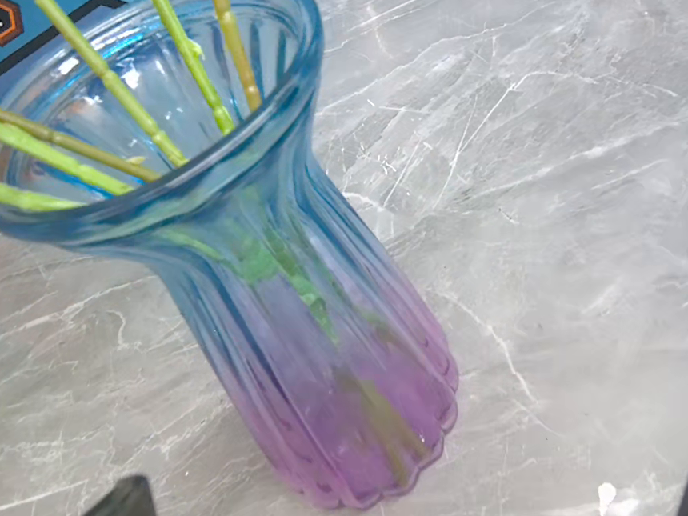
From this vantage point, how far off is point (222, 15)?
A) 0.722 metres B) 0.162 metres C) 0.342 metres D) 1.523 metres
B) 0.162 metres
What's the camera's distance to point (88, 211)?
A) 0.207 metres B) 0.090 metres C) 0.313 metres D) 0.137 metres
D) 0.137 metres
Which lies at a shorter distance from the camera: point (657, 2) or point (511, 380)?
A) point (511, 380) B) point (657, 2)
A) point (511, 380)
Say the depth of point (442, 191).
A) 0.391 metres B) 0.086 metres C) 0.832 metres D) 0.184 metres
A) 0.391 metres
In this picture, how far from the camera is point (354, 107)?
A) 0.480 metres B) 0.227 metres C) 0.051 metres D) 0.107 metres
A) 0.480 metres
In three-dimensional space, how far apart are point (387, 232) and point (354, 107)?
A) 0.053 metres B) 0.243 metres C) 0.088 metres D) 0.146 metres
D) 0.146 metres
Tell me how far it is between point (442, 191) and point (511, 380).
A) 0.100 metres B) 0.145 metres
B) 0.145 metres
Give me the depth of point (387, 232).
A) 0.550 metres B) 0.386 metres
B) 0.386 metres
